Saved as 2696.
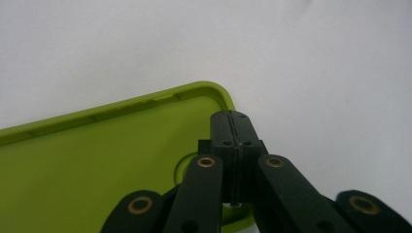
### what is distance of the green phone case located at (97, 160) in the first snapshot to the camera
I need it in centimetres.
around 10.0 cm

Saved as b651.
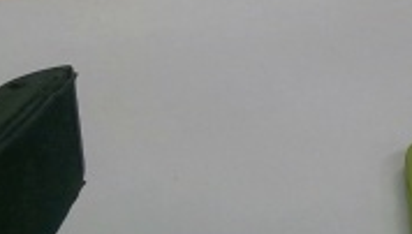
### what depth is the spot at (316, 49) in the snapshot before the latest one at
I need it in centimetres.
around 14.4 cm

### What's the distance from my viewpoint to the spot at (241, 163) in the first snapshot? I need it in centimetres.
around 7.1 cm

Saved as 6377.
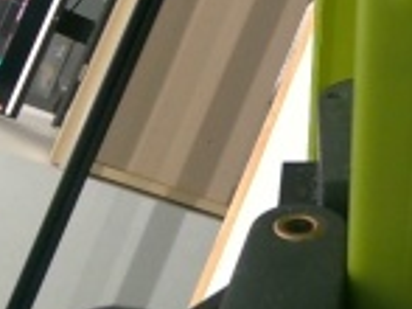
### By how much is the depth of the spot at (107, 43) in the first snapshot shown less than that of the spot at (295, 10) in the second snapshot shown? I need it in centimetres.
25.0 cm

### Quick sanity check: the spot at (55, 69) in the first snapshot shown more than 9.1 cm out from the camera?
yes

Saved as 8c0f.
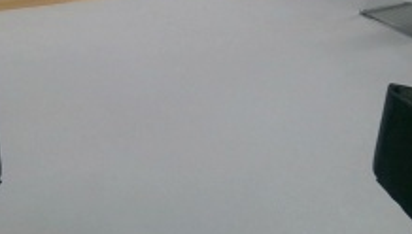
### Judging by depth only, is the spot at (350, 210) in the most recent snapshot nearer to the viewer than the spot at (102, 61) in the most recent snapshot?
yes

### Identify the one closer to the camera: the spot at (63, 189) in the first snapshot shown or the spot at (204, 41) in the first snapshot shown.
the spot at (63, 189) in the first snapshot shown

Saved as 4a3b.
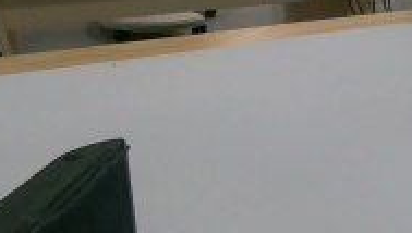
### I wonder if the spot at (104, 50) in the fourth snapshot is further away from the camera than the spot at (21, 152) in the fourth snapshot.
yes

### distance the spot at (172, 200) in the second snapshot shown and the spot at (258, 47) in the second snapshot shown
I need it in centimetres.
around 15.1 cm

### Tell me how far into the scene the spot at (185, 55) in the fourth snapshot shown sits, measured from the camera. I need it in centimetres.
around 33.2 cm

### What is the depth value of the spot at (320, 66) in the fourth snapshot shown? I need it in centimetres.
around 34.7 cm

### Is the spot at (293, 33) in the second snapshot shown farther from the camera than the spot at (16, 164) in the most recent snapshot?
yes

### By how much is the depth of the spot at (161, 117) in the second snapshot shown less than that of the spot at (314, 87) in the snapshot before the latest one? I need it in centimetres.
4.4 cm

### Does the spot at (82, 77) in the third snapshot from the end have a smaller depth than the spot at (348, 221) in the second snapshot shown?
no

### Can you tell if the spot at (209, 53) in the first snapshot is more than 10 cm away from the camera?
yes

